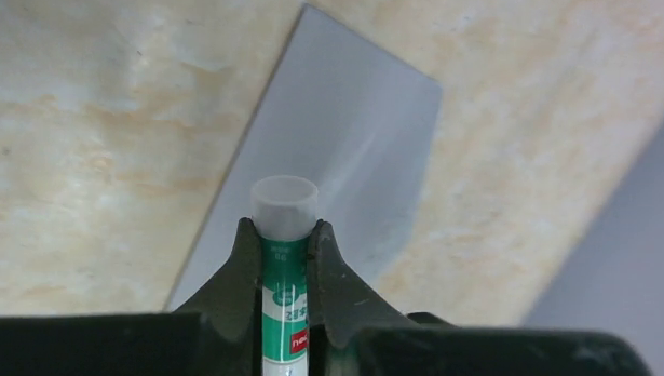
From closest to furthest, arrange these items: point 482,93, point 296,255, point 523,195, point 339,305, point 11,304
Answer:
1. point 339,305
2. point 296,255
3. point 11,304
4. point 482,93
5. point 523,195

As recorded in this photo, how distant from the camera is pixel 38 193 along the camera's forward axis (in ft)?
0.614

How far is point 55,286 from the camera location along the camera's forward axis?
0.214 m

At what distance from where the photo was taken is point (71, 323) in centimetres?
3.2

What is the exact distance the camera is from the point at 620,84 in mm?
509

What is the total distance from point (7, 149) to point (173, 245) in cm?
9.8

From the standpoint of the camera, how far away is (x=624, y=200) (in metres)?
0.700

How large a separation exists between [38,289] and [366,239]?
22.0 centimetres

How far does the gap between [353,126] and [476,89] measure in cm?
11.9

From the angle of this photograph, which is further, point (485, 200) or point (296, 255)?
point (485, 200)

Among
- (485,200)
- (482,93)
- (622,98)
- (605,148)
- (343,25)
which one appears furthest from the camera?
(605,148)

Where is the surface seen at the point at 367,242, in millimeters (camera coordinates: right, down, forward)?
(26, 41, 358)

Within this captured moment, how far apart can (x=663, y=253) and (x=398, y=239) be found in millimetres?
497

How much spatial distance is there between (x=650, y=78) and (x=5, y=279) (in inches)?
25.28

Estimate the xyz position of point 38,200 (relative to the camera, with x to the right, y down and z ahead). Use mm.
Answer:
(-126, 6, 189)

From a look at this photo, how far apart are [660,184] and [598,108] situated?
0.276 meters

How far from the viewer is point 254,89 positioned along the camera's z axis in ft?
0.753

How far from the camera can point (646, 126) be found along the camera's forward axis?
628 millimetres

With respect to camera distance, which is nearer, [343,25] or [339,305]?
[339,305]

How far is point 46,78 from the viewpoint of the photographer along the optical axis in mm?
168

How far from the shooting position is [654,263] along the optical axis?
683 mm

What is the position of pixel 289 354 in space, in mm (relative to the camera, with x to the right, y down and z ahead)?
(-14, 55, 155)

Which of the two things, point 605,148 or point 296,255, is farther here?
point 605,148
